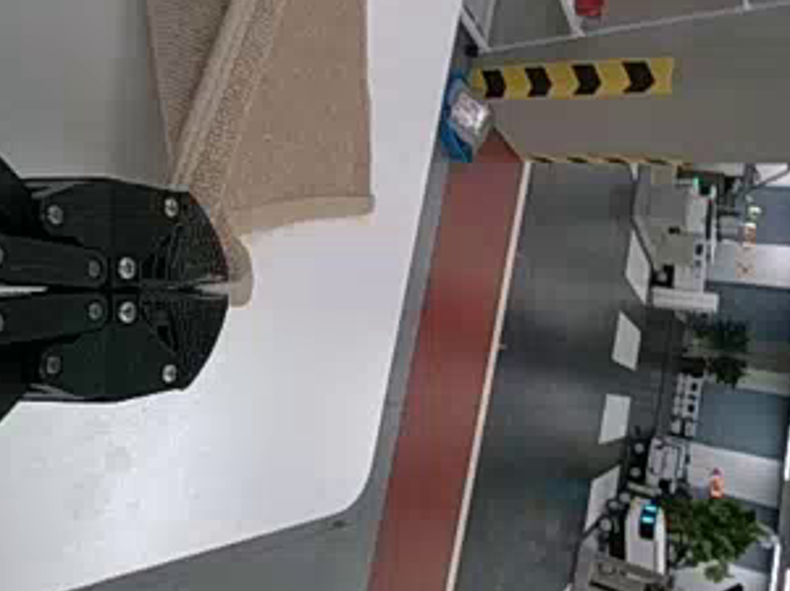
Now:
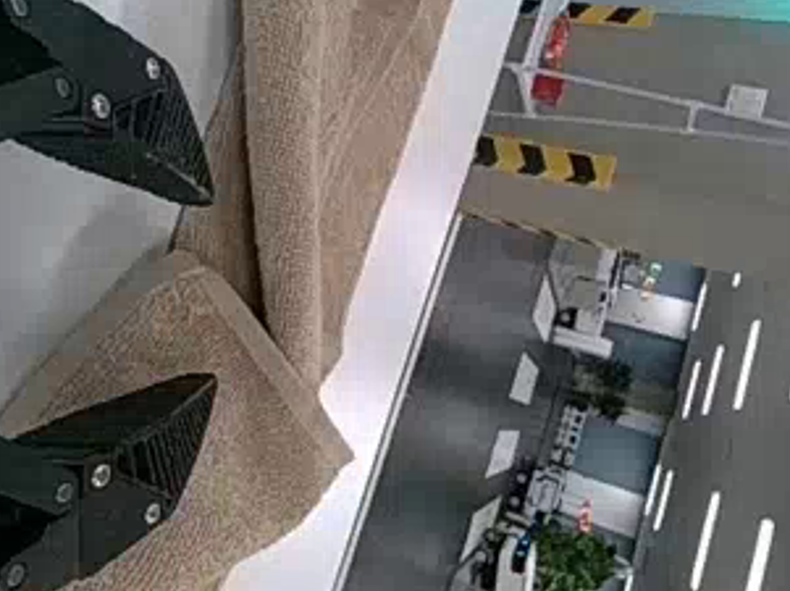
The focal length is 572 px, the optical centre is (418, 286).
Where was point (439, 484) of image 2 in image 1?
[549, 445]
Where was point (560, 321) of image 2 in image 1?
[657, 282]
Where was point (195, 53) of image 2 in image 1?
out of view
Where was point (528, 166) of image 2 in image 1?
[583, 86]
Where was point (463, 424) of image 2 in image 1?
[564, 391]
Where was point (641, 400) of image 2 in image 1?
[763, 359]
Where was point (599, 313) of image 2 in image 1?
[699, 267]
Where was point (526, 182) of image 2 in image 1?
[583, 104]
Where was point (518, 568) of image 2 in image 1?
[647, 534]
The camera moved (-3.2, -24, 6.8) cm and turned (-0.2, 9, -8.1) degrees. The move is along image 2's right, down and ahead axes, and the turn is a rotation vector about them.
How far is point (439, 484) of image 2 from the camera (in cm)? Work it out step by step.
Match in image 1: (549, 445)
Lens distortion: small
Without the rotation = (549, 445) rotated by (0.2, -9, 8.1) degrees = (434, 450)
Shift in y = 450 - 484 = -34 px
Pixels from centre = 450 - 286 = 164 px
Depth = (focal length * move down - pixels from centre * move ahead) / shift = (572 * (-24) - 164 * 6.8) / (-34) = (-13728 - 1115.2) / (-34) = -14843.2 / (-34) = 436.6 cm
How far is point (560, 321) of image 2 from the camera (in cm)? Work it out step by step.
Match in image 1: (657, 282)
Lens distortion: small
Without the rotation = (657, 282) rotated by (0.2, -9, 8.1) degrees = (556, 306)
Shift in y = 306 - 321 = -15 px
Pixels from centre = 306 - 286 = 20 px
Depth = (focal length * move down - pixels from centre * move ahead) / shift = (572 * (-24) - 20 * 6.8) / (-15) = (-13728 - 136) / (-15) = -13864 / (-15) = 924.3 cm
